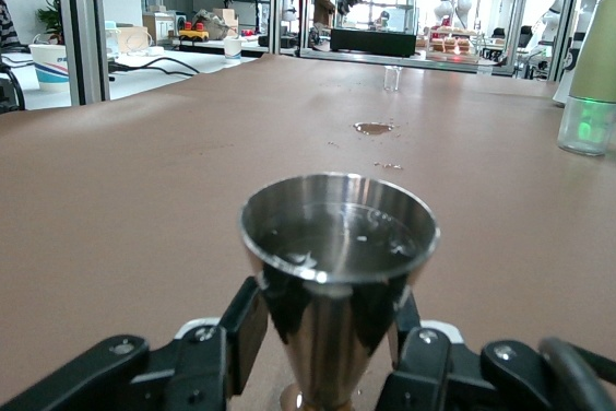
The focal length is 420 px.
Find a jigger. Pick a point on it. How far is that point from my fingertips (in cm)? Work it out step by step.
Where the fingertips would meet: at (326, 313), depth: about 16.4 cm
Jigger: at (339, 258), depth: about 12.4 cm
Forward = object depth - fingertip depth = 12.4 - 16.4 = -4.0 cm
Right of the fingertips: about 0.6 cm
Down from the fingertips: about -3.1 cm
Straight-line distance = sqrt(forward^2 + right^2 + down^2) = sqrt((-4.0)^2 + 0.6^2 + (-3.1)^2) = 5.1 cm
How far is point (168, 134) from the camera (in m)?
0.57
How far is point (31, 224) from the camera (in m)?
0.32
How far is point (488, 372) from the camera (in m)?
0.10
